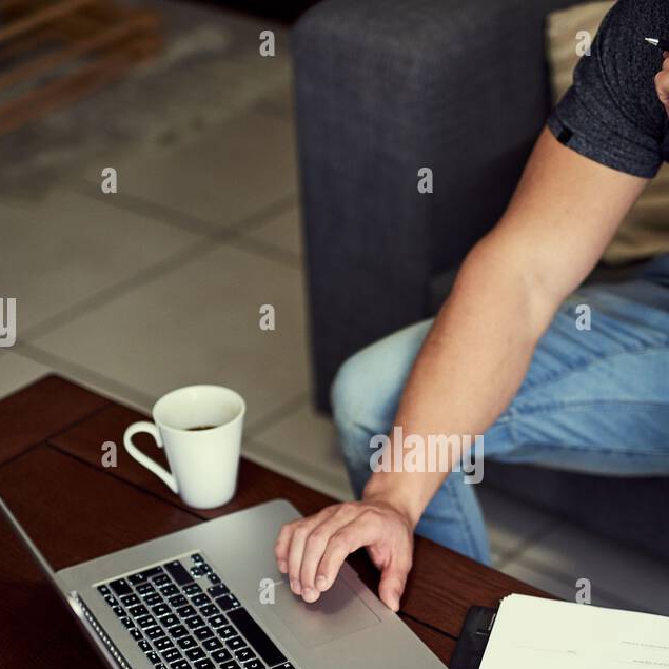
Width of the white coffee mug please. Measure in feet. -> 0.3 ft
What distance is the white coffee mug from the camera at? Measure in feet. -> 5.2 ft
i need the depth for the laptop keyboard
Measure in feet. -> 4.8 ft
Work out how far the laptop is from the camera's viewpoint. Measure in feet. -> 4.9 ft
